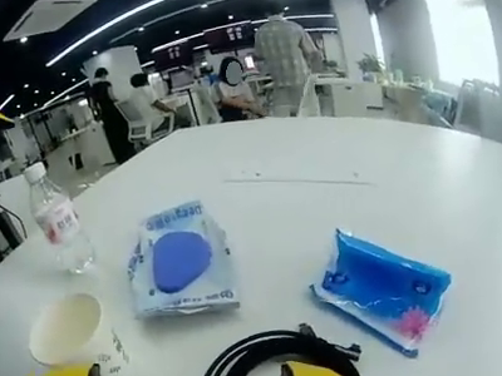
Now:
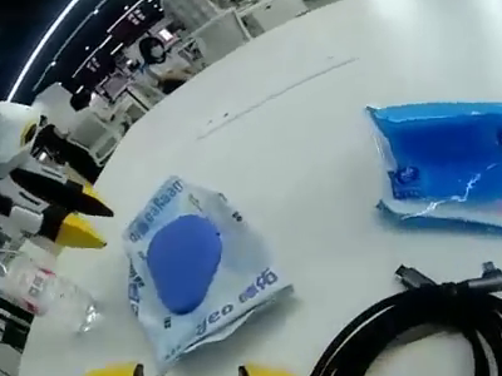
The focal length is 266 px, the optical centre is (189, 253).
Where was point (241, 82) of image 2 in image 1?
[283, 149]
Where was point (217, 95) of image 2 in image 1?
[259, 149]
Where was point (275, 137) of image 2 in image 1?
[279, 211]
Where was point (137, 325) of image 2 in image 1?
[127, 286]
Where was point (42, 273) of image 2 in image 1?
[73, 215]
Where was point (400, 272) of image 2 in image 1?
[301, 325]
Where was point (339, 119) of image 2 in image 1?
[329, 222]
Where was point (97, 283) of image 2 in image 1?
[102, 245]
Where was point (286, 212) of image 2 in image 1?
[257, 264]
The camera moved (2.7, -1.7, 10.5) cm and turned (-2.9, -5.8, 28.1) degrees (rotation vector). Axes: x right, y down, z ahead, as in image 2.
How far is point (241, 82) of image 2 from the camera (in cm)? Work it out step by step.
Match in image 1: (283, 149)
Lens distortion: too large to triangulate
Estimated depth ≈ 58.7 cm
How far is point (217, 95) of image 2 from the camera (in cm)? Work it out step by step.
Match in image 1: (259, 149)
Lens distortion: too large to triangulate
Estimated depth ≈ 61.7 cm
